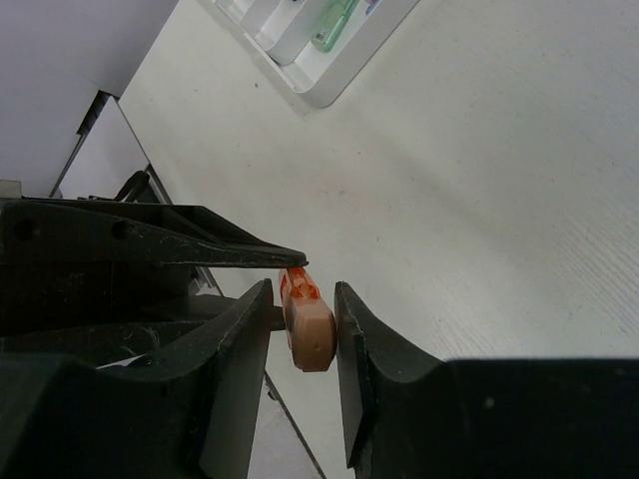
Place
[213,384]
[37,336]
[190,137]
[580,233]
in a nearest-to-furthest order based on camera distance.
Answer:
[213,384] < [37,336] < [580,233] < [190,137]

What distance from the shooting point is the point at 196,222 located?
215mm

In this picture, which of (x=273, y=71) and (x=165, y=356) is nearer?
(x=165, y=356)

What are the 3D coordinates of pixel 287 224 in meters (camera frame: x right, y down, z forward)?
(-0.038, -0.025, 0.453)

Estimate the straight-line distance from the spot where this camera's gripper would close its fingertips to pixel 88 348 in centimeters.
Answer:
9.3

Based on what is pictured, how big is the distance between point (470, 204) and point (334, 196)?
0.141 meters

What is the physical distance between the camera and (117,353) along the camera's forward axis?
0.541ft

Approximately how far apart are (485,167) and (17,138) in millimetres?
756

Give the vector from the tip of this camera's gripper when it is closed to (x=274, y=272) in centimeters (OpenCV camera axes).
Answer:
(-4.7, 1.6, 31.0)

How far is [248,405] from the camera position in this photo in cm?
10.0

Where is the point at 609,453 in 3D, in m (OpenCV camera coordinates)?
(0.022, 0.016, 0.030)

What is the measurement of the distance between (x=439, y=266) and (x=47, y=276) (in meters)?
0.296

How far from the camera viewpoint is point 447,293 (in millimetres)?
349

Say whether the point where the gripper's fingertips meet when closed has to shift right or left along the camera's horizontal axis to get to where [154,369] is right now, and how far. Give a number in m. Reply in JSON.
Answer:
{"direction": "left", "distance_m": 0.022}

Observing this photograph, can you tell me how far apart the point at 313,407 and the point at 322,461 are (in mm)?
54

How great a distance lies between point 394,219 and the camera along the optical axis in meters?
0.383

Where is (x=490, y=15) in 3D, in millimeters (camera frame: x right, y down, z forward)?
(155, -208, 350)

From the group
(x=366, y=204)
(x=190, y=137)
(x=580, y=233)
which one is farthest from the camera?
(x=190, y=137)

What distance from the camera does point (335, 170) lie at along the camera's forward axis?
424mm

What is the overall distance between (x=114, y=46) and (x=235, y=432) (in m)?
0.757

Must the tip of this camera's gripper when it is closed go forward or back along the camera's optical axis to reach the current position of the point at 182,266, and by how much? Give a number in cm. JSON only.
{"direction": "forward", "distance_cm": 7.2}

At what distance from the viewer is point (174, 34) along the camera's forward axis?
0.605m

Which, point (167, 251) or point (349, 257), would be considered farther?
point (349, 257)

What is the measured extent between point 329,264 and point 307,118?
0.173 metres

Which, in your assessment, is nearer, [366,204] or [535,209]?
[535,209]

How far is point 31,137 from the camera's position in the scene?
2.246ft

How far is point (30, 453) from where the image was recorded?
30 millimetres
